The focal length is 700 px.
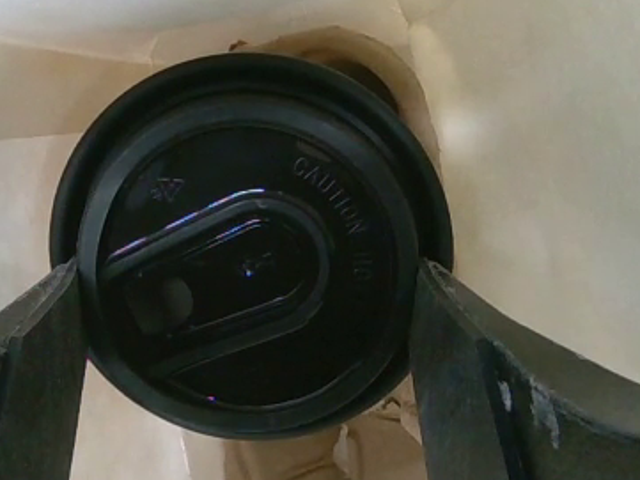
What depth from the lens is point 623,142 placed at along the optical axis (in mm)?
226

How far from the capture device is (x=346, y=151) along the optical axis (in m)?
0.137

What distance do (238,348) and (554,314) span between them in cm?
14.3

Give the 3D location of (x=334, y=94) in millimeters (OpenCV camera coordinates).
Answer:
(3, -30, 140)

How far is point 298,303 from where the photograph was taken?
0.467ft

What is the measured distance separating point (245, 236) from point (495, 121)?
0.127 meters

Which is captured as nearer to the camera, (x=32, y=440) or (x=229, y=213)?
(x=32, y=440)

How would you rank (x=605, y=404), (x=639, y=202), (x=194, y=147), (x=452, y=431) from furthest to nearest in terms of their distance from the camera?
(x=639, y=202), (x=194, y=147), (x=452, y=431), (x=605, y=404)

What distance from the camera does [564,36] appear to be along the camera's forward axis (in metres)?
0.222

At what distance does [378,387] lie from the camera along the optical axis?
150 millimetres

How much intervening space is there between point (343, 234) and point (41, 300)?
5.9cm

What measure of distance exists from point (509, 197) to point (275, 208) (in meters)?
0.128

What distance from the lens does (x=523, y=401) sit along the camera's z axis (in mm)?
86

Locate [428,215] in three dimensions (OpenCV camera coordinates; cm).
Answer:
(2.2, -0.5, 14.7)

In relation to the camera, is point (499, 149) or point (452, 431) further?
point (499, 149)

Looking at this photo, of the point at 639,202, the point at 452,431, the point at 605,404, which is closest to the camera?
the point at 605,404

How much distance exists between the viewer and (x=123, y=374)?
141 millimetres

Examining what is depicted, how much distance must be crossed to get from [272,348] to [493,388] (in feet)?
0.194

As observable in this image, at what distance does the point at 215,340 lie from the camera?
0.471 ft

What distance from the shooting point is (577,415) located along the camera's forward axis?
74 millimetres

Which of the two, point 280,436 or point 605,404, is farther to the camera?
point 280,436

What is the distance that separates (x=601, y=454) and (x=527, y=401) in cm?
1.9

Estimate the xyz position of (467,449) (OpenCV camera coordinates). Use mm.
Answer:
(22, 31, 108)
